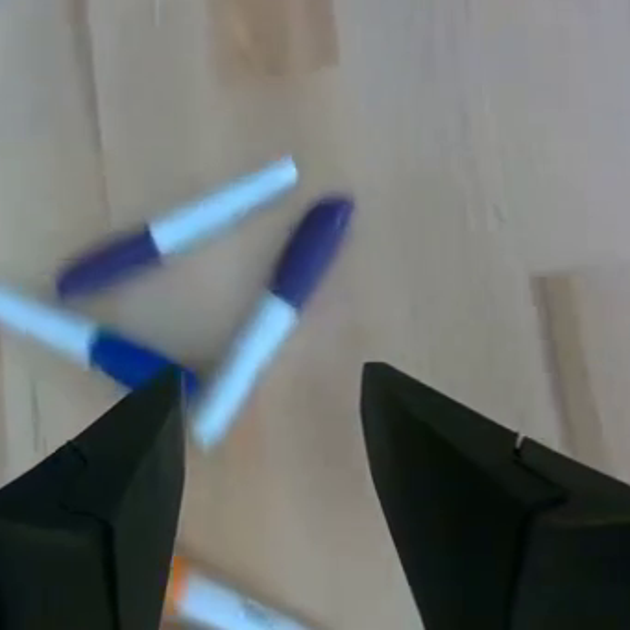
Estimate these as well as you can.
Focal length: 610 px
Horizontal centring requires the purple-capped marker at pixel column 132, row 252 to move toward the right.
compared to the purple marker at pixel column 313, row 248, the purple-capped marker at pixel column 132, row 252 is more to the left in this shot.
